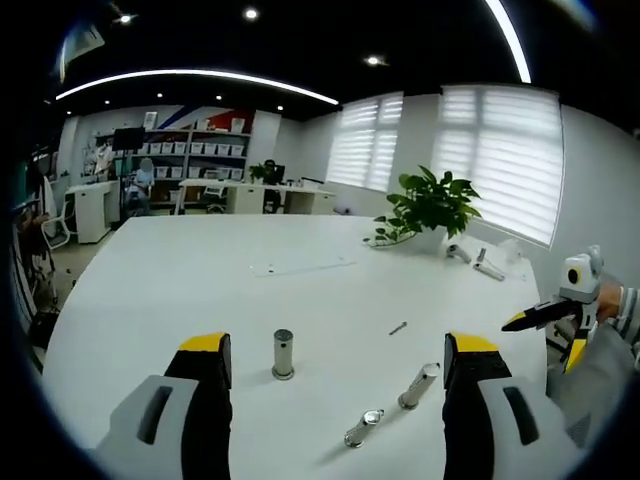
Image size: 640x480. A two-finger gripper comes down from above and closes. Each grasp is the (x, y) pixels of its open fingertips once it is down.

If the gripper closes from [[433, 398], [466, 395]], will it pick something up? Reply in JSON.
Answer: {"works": false, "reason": "finger_hits_object"}

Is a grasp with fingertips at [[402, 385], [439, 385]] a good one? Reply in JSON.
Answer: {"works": true}

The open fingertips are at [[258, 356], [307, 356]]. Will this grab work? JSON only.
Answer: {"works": true}

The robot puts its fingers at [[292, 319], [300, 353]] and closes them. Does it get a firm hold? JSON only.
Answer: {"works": false, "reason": "slips"}

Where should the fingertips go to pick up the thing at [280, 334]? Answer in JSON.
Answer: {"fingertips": [[266, 352], [299, 355]]}

